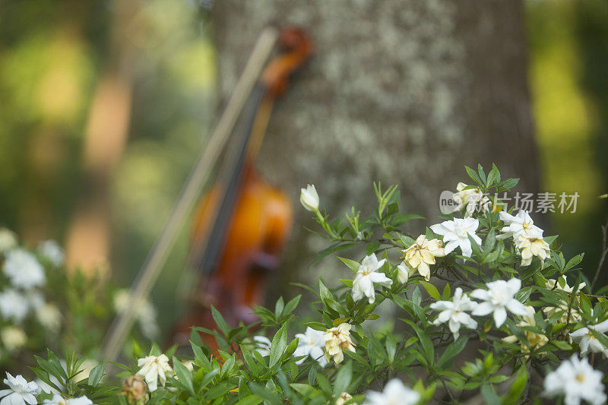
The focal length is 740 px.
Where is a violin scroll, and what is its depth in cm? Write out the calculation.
Position in the image: (287, 59)
Opposite edges: (268, 93), (303, 30)
Size in pixels = √((303 - 268)² + (93 - 30)²) = 72 px
Real size ≈ 12.2 cm
Distance = focal length · real size / size in pixels = 740 · 12.2 / 72 = 125.4 cm
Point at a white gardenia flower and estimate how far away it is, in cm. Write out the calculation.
Position in the image: (499, 300)
Opposite edges: (473, 309), (523, 304)
Size in pixels = √((523 - 473)² + (309 - 304)²) = 50 px
Real size ≈ 4.7 cm
Distance = focal length · real size / size in pixels = 740 · 4.7 / 50 = 69.6 cm
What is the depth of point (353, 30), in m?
1.223
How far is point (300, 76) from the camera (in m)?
1.272
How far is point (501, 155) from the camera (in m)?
1.195
